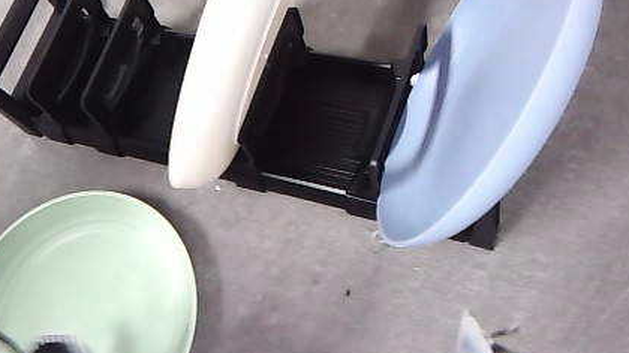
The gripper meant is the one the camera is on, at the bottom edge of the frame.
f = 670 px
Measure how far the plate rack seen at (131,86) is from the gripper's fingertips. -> I estimate 448 millimetres.
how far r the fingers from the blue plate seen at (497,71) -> 330 millimetres away.
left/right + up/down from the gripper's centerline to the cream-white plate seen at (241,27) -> It needs 6 millimetres right and 39 millimetres up.
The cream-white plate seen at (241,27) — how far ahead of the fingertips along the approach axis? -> Something like 239 millimetres.
